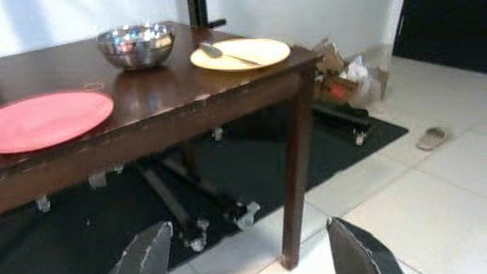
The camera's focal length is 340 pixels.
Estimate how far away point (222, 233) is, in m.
1.164
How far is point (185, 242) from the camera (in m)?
1.044
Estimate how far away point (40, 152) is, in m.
0.447
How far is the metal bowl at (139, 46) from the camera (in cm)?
67.1
